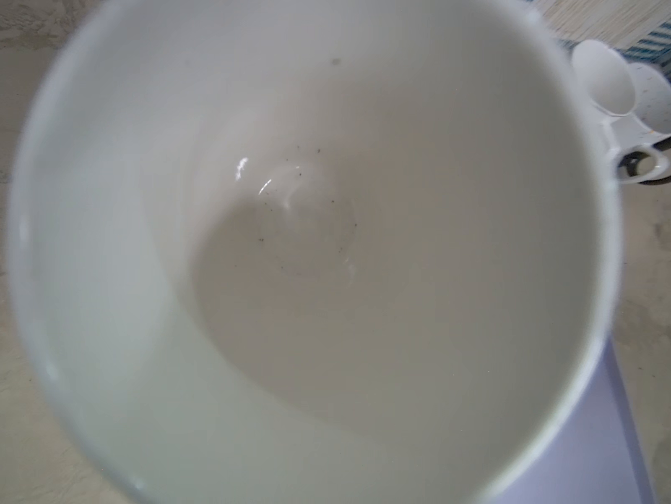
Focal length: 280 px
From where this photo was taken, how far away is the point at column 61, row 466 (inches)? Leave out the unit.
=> 8.0
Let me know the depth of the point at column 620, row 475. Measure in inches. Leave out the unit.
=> 14.3
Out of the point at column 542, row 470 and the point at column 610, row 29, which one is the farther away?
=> point at column 610, row 29
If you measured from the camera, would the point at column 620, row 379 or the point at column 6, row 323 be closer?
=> point at column 6, row 323
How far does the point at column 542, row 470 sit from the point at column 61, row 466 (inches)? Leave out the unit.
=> 17.9
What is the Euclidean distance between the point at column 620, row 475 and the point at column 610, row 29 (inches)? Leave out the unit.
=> 24.2
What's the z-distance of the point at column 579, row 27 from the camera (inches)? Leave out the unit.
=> 20.2
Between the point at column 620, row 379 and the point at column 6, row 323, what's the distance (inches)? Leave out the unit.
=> 25.3
